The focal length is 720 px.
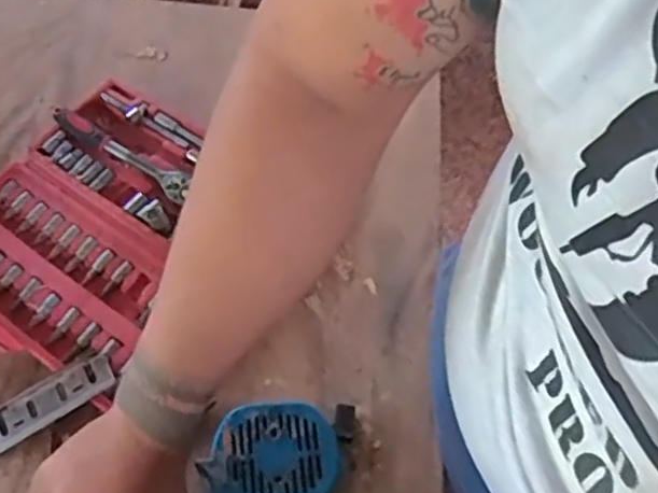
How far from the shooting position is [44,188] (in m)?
0.65

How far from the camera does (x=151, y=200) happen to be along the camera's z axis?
2.127 feet

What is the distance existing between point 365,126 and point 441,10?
0.367ft

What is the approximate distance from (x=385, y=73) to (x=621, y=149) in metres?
0.15

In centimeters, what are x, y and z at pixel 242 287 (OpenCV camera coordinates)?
(-5.5, 2.4, 43.9)

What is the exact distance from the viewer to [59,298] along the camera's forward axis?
1.967 ft

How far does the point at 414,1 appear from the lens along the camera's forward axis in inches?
12.13

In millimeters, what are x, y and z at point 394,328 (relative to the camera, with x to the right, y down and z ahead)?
(50, 67, 628)

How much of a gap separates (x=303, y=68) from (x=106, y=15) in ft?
1.78

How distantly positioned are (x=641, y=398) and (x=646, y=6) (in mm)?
156

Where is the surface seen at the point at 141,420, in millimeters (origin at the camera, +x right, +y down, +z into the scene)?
(-120, 109, 452)

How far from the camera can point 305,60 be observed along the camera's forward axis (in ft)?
1.24

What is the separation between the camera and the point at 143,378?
1.503ft

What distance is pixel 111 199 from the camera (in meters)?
0.65

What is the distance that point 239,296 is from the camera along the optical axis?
1.442ft

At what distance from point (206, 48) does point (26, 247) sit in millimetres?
312

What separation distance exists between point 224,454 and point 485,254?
0.25 metres

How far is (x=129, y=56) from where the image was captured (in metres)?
0.78
